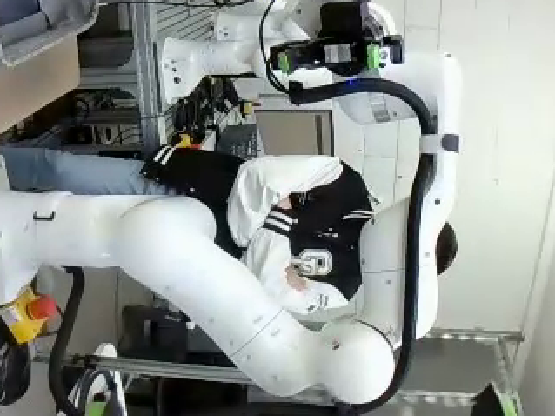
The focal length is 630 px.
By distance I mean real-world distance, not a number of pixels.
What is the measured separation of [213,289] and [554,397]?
3463 millimetres

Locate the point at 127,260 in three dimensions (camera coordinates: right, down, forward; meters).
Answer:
(-0.205, 0.070, 0.846)

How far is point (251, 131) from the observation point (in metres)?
2.88

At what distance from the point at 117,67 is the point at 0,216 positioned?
3.981 ft

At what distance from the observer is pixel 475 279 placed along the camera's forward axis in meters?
4.07

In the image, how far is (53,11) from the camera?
878mm

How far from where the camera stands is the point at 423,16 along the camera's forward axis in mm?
3342

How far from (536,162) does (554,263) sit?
68.1cm

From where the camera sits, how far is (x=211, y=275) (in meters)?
0.84

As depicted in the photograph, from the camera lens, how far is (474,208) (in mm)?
3842

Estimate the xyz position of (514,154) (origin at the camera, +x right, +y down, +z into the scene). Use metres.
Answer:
(1.434, -0.339, 3.648)

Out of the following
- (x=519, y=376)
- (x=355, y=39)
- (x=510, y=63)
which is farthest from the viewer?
(x=519, y=376)

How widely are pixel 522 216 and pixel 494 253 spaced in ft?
1.02

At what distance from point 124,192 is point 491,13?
7.943ft

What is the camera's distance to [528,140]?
11.793 ft

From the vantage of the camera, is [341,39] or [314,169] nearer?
[341,39]

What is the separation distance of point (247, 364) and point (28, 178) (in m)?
1.30

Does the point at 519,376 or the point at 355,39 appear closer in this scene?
the point at 355,39

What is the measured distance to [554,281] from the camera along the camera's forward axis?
12.415 ft

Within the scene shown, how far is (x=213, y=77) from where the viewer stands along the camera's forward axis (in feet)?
7.81

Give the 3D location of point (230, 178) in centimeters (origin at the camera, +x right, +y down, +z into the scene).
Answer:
(-13.4, -8.6, 180.9)

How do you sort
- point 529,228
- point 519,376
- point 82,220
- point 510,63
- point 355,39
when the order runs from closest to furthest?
point 355,39 → point 82,220 → point 510,63 → point 529,228 → point 519,376
